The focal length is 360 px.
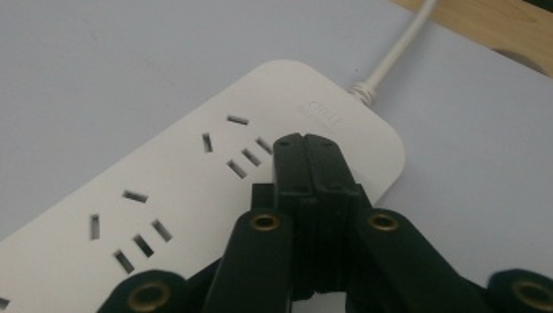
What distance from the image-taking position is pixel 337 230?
7.8 centimetres

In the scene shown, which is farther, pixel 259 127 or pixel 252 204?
pixel 259 127

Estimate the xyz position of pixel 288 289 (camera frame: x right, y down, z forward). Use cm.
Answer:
(0.2, 2.1, 5.8)

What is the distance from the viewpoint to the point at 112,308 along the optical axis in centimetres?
5.5

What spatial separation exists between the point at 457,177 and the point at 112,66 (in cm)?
16.9

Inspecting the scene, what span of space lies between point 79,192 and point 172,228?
0.102 ft

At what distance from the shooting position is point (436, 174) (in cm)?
15.5

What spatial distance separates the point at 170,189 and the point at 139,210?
1.1 cm

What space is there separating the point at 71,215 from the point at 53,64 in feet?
0.346

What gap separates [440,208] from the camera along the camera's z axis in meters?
0.148

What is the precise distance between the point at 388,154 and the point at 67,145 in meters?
0.129

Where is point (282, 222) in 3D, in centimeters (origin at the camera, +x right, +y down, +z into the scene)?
(0.1, 1.3, 7.2)

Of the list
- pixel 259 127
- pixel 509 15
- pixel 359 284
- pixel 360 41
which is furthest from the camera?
pixel 509 15

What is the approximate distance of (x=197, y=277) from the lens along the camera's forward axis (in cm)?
6.9

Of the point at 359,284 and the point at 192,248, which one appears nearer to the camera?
the point at 359,284

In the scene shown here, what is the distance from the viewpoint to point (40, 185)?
5.42 inches

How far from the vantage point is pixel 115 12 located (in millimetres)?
190

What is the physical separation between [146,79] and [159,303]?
13.4cm

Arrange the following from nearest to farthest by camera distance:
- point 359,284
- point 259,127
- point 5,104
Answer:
point 359,284
point 259,127
point 5,104

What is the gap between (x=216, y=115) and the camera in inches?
4.80

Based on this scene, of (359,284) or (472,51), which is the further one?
(472,51)

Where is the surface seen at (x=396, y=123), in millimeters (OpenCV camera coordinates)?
(56, -15, 166)

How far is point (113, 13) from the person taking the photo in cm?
19.0
